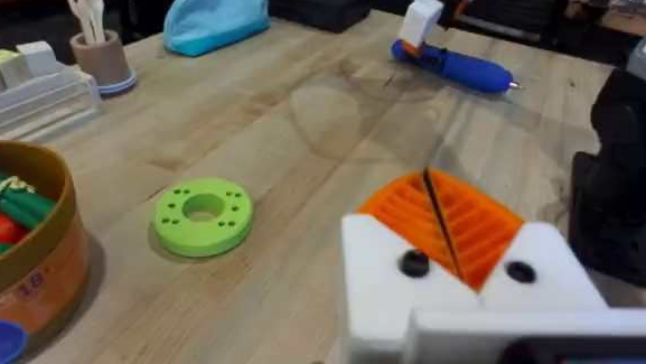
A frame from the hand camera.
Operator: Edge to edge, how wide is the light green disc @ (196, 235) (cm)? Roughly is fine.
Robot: Looks like 8 cm.
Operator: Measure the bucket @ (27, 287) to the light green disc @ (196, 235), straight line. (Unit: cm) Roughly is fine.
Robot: That's roughly 13 cm.
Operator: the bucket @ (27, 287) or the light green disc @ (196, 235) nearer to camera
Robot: That would be the bucket.
